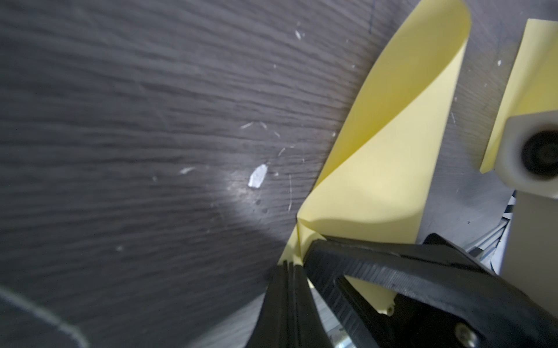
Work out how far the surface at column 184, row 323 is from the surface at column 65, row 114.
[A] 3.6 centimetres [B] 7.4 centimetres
[B] 7.4 centimetres
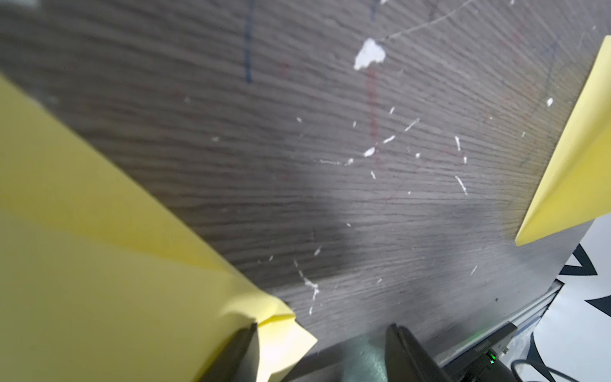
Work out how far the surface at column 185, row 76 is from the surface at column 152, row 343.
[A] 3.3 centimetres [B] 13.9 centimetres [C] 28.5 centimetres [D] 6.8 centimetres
[D] 6.8 centimetres
